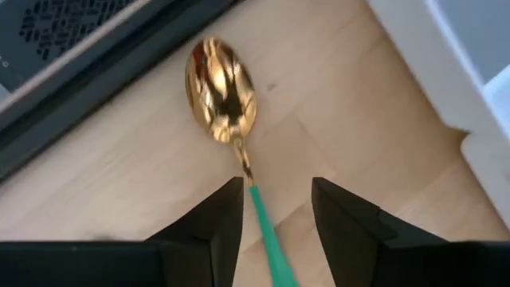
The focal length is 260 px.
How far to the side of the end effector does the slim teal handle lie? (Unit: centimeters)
Right: 0.5 cm.
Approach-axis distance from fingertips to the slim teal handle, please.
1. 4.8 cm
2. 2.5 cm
2
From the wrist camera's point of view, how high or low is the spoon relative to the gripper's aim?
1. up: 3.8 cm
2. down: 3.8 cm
1
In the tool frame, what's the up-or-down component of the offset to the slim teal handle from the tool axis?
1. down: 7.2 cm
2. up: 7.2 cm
1
